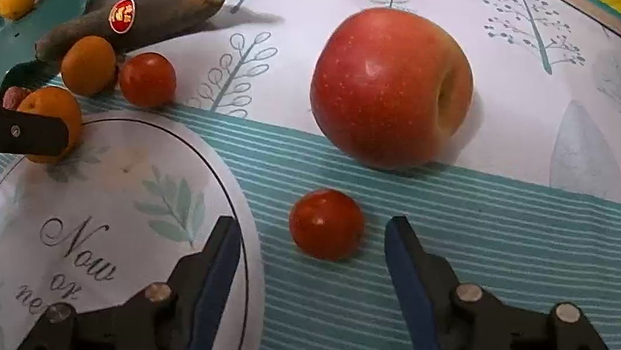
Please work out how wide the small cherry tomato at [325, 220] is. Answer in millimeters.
28 mm.
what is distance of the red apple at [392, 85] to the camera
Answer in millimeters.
117 mm.
